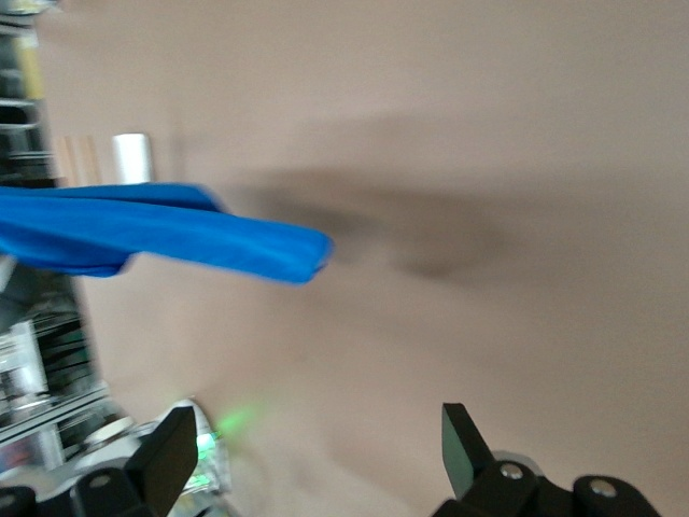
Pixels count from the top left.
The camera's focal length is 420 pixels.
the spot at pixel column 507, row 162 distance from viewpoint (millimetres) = 418
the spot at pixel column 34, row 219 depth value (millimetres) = 400
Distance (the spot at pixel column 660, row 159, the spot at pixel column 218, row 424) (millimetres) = 949
